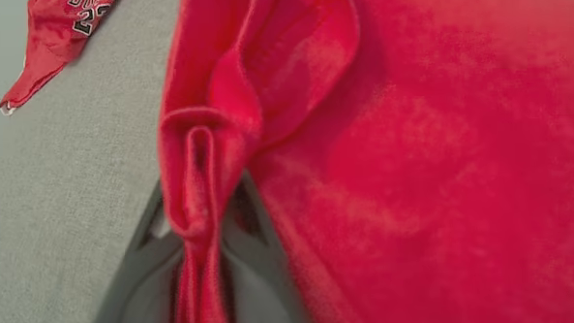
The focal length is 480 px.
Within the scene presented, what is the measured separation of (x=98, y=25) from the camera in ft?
1.40

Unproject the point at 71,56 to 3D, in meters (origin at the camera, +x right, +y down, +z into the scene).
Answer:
(-0.196, -0.096, 0.407)

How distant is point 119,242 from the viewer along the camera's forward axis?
0.868 feet

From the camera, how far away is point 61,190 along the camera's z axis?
1.074ft

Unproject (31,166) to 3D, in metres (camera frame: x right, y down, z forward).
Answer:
(-0.217, 0.005, 0.377)

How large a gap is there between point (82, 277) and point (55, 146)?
0.14 m

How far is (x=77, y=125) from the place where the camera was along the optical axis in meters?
0.35

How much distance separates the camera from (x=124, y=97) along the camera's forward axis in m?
0.33

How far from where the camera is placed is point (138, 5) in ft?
1.27

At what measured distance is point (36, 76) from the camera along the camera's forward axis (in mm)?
458

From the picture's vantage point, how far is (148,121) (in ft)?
0.97

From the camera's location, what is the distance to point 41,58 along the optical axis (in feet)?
1.55

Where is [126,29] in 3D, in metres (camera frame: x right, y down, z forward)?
(-0.133, -0.110, 0.379)
